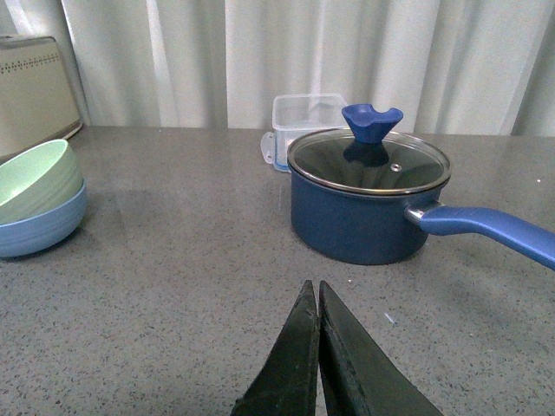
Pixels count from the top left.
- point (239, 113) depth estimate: 72.8 cm
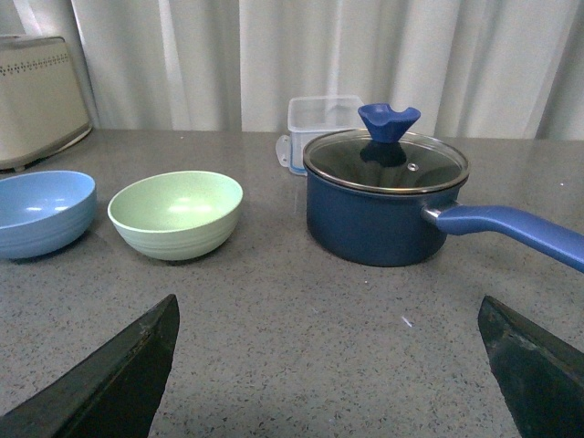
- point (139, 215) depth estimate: 40.0 cm
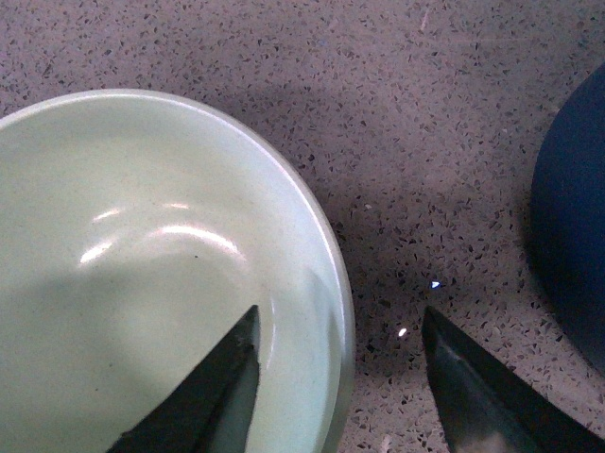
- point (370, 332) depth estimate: 13.9 cm
